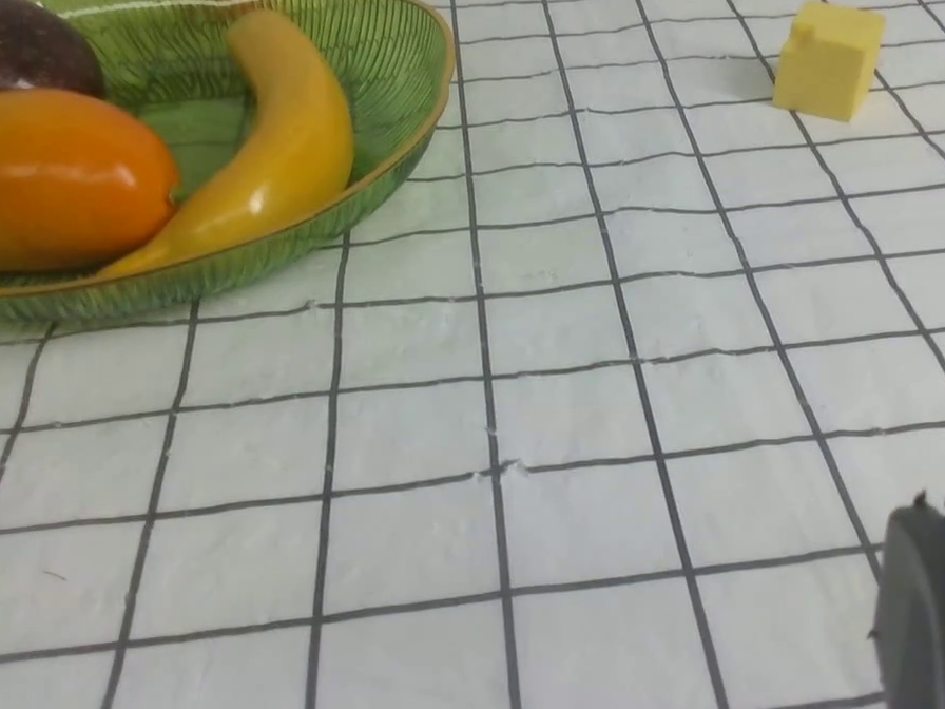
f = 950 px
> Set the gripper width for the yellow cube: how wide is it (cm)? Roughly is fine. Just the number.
4
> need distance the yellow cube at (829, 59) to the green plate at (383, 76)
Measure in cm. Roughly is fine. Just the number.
20
